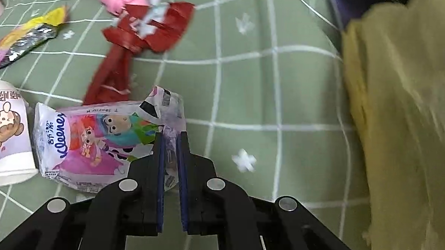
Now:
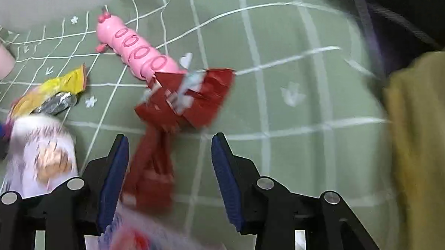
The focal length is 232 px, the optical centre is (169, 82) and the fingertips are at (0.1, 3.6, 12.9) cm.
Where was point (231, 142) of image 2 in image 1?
[187, 66]
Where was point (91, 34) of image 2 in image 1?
out of view
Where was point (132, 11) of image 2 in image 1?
out of view
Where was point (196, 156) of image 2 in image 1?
[154, 77]
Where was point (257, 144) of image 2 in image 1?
[212, 68]
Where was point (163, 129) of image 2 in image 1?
[125, 47]
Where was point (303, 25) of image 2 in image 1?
out of view
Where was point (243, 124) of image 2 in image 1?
[199, 52]
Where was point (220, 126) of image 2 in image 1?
[179, 53]
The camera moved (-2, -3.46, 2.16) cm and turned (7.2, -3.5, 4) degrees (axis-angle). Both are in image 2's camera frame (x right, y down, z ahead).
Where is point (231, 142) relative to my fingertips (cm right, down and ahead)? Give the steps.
In image 1: (187, 66)
Lens distortion: small
Without the rotation = (187, 66) rotated by (-7.2, 3.5, -4) degrees = (201, 93)
Parallax in y = 93 - 142 = -49 px
Pixels from centre = 93 - 82 = 11 px
Depth = (focal length × move down - pixels from centre × move ahead) / parallax = (232 × (-3.46) - 11 × 2.16) / (-49) = (-802.72 - 23.76) / (-49) = -826.48 / (-49) = 16.9 cm
Right of the camera ≈ 4.7 cm
Down from the camera ≈ 4.6 cm
From the fingertips = (right, down, depth) - fingertips = (4.7, 4.6, 16.9) - (0.1, 3.6, 12.9) = (4.6, 1.0, 4.0) cm
Between the fingers? no
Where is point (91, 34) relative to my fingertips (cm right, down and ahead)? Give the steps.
In image 1: out of view, so can't triangulate
Depth by eye ≈ 31.3 cm
Right of the camera ≈ -11.1 cm
Down from the camera ≈ -6.9 cm
From the fingertips = (right, down, depth) - fingertips = (-11.1, -6.9, 31.3) - (0.1, 3.6, 12.9) = (-11.2, -10.5, 18.4) cm
Between the fingers? no
